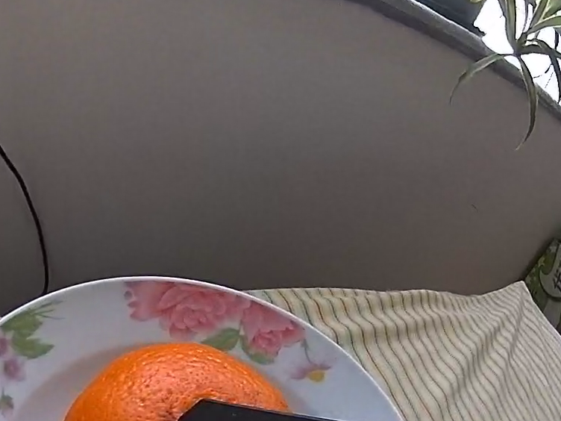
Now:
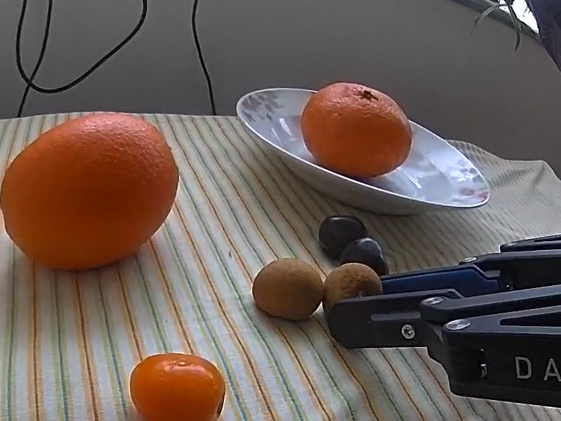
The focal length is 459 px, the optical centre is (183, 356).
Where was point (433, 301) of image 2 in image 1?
moved
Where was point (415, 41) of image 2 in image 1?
[360, 95]
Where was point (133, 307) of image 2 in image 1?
out of view
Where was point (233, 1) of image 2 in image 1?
[51, 47]
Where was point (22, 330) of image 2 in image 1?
out of view
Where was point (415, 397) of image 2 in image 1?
out of view
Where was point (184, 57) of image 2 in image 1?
out of view
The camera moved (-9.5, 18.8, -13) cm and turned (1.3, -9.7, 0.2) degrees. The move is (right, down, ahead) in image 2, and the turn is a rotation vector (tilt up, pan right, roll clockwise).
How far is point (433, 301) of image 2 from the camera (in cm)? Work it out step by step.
Same point in image 1: it moved, so can't triangulate
Depth ≈ 12.6 cm
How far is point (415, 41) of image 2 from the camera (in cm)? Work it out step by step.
Same point in image 1: (360, 95)
Lens distortion: too large to triangulate
Depth ≈ 42.2 cm
